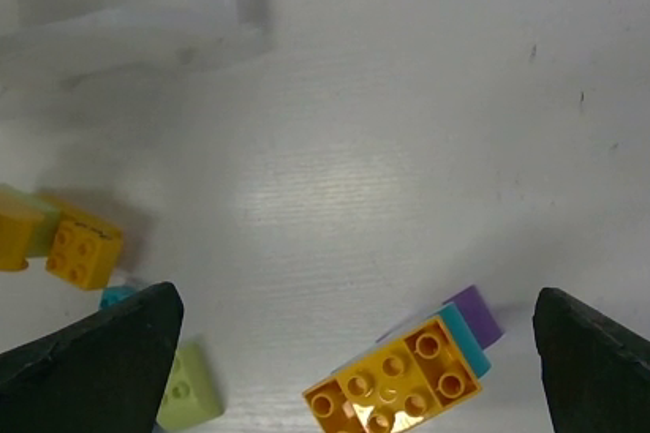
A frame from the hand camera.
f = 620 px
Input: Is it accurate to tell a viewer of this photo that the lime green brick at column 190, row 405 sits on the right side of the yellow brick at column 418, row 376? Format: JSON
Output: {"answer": "no"}
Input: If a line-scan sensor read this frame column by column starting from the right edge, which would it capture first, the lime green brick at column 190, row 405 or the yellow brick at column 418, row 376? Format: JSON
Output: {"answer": "the yellow brick"}
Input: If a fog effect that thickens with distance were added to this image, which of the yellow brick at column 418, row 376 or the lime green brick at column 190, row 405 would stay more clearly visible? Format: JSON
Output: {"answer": "the yellow brick"}
